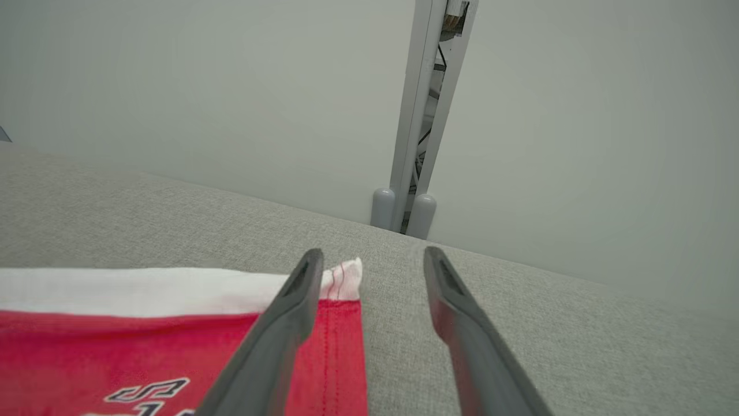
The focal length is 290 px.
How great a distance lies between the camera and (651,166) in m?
0.331

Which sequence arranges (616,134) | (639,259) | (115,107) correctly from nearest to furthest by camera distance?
(616,134) → (639,259) → (115,107)

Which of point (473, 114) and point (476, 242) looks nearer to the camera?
point (473, 114)

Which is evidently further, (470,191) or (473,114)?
(470,191)

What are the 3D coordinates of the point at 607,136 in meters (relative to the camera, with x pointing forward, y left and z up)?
(0.327, -0.283, 0.083)

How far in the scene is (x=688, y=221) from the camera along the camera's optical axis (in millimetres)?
352

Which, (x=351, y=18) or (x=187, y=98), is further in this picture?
(x=187, y=98)

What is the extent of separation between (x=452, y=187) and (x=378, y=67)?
7.95 inches

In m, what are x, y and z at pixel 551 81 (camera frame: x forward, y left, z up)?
(0.314, -0.206, 0.139)

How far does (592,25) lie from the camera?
0.891 feet

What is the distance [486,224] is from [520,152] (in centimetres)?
13.0

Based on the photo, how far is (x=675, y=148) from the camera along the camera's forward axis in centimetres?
31.0

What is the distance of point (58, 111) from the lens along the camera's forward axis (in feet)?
1.809

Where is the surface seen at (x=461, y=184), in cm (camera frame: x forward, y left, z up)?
(43.1, -14.3, 3.5)

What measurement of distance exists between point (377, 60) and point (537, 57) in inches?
7.06

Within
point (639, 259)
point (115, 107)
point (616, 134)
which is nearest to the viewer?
point (616, 134)

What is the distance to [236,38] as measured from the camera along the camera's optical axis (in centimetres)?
37.9

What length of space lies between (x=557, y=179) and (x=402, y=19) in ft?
0.919

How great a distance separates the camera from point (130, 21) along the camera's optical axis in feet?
1.320

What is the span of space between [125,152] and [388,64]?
1.800ft

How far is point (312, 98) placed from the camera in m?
0.405

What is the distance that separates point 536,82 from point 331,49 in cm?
24.6

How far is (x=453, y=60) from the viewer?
0.336 metres
